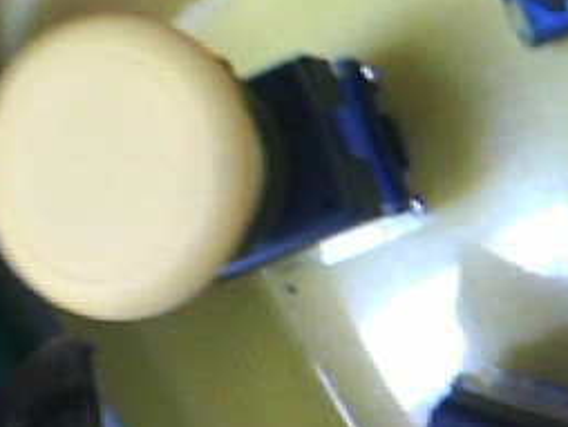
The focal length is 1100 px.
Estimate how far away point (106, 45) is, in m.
0.139
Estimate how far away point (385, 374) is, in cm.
20.9
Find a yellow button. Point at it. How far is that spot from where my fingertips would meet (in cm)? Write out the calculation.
Where the fingertips would meet: at (431, 412), depth ≈ 11.7 cm
Yellow button: at (119, 141), depth ≈ 13.8 cm
Forward = object depth - fingertip depth = 13.8 - 11.7 = 2.1 cm
Right of the fingertips ≈ -3.8 cm
Down from the fingertips ≈ -2.8 cm
Total distance = sqrt(forward^2 + right^2 + down^2) = sqrt(2.1^2 + (-3.8)^2 + (-2.8)^2) = 5.2 cm
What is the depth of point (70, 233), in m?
0.140
